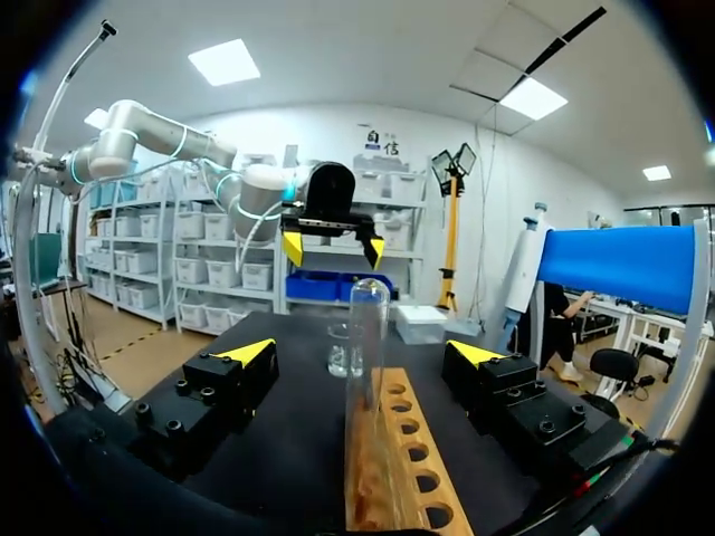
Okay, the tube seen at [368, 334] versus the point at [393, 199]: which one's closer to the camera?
The tube seen at [368, 334].

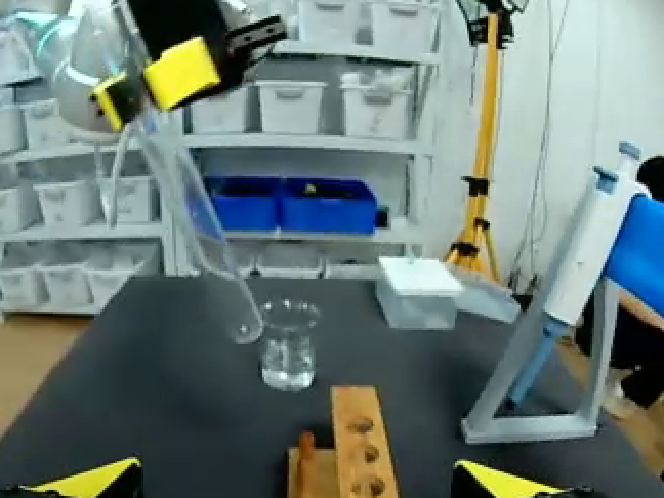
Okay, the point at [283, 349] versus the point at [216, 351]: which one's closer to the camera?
The point at [283, 349].

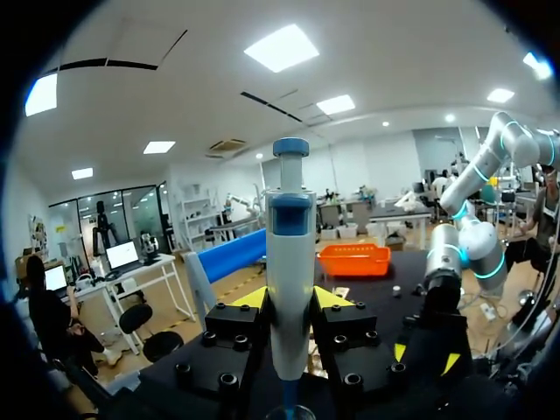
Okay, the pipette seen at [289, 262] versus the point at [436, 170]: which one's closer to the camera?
The pipette seen at [289, 262].

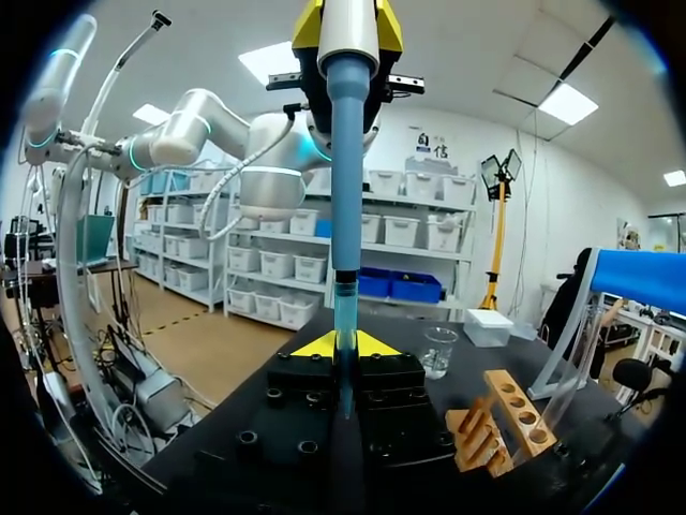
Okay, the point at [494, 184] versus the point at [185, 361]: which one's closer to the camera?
The point at [185, 361].

